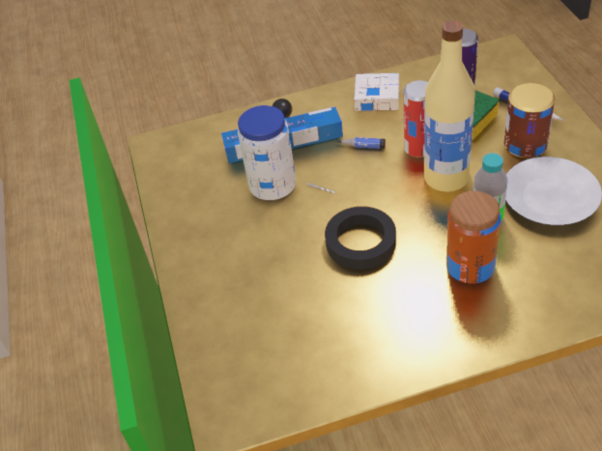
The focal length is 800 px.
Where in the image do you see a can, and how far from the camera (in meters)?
(415,118), 1.335 meters

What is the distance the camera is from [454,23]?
45.24 inches

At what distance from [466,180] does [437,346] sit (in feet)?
1.08

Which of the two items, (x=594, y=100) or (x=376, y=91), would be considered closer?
(x=376, y=91)

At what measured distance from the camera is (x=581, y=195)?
1295 millimetres

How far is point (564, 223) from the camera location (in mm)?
1242

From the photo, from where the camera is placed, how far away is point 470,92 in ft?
3.96

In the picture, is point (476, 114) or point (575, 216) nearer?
point (575, 216)

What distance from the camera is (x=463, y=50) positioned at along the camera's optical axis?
140.0 centimetres

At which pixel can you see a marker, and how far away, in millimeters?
(365, 142), 1421 millimeters

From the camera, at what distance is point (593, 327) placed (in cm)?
113.3

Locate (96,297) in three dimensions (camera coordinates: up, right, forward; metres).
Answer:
(-0.217, -0.615, 2.399)

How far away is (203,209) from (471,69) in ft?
1.78

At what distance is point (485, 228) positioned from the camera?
1116 millimetres

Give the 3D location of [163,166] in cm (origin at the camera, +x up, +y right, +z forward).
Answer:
(10.8, -25.1, 145.7)

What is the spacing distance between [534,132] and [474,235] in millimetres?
303

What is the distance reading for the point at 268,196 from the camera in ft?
4.45

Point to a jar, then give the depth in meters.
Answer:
[267, 152], 1.281 meters

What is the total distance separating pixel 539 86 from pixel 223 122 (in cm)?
58.2

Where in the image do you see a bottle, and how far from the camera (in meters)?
(448, 116), 1.221 meters

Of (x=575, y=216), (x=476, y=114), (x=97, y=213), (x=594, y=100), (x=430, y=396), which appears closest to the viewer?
(x=430, y=396)
